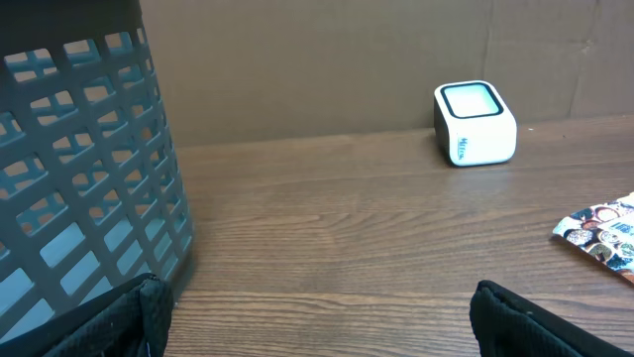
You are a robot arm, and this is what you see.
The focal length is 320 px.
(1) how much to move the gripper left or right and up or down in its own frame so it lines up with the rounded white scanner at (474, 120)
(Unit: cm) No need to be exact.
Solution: right 21, down 5
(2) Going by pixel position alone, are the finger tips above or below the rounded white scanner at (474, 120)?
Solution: below
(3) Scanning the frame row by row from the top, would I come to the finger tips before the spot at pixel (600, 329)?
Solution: yes
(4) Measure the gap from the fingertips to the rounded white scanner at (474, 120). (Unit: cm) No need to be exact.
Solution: 42
